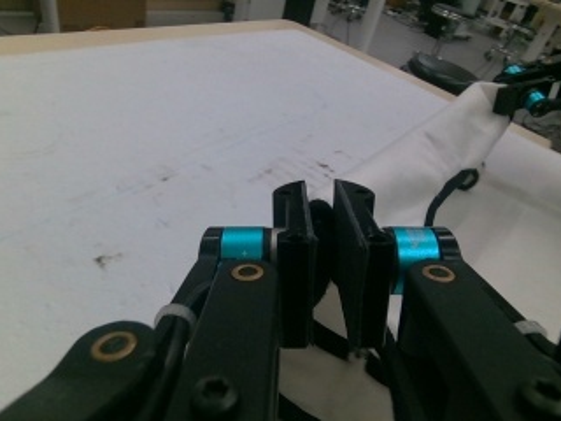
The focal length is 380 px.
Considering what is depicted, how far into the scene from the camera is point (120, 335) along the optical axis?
5.8 centimetres

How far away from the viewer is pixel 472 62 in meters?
2.974

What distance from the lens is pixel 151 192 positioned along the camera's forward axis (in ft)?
0.775

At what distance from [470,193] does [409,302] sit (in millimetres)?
297

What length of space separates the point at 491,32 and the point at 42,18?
3178mm

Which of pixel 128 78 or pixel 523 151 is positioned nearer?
pixel 128 78

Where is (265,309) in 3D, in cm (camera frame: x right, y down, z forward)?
(-0.2, 1.6, 6.3)

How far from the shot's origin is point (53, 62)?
0.337 m

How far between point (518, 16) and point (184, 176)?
11.797 ft

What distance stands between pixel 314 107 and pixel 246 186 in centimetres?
16.9

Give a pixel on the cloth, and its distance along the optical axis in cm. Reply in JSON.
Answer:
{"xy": [530, 211], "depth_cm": 33.3}

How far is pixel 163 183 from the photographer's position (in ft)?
0.806

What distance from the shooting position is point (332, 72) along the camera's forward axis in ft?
1.628

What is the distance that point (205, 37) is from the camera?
19.00 inches

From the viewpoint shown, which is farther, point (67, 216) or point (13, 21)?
point (13, 21)

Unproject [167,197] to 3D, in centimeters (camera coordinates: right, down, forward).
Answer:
(-7.0, -0.8, 23.6)

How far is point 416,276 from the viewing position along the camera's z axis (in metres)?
0.071

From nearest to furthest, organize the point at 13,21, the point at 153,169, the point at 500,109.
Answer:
the point at 153,169 → the point at 500,109 → the point at 13,21
